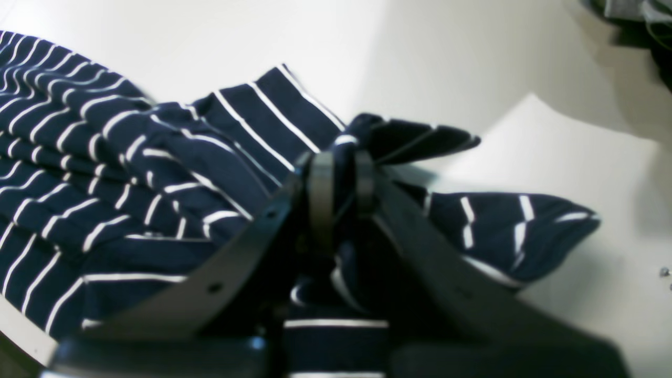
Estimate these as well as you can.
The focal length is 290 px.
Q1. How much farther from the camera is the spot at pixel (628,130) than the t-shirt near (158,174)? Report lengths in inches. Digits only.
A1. 1.6

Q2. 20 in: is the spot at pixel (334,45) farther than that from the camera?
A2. no

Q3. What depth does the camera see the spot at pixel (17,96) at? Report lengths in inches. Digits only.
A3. 9.1

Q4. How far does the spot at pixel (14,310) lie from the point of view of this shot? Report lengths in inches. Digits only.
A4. 7.3

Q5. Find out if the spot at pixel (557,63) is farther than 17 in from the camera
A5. no

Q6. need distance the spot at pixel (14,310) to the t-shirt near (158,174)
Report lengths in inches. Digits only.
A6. 5.4

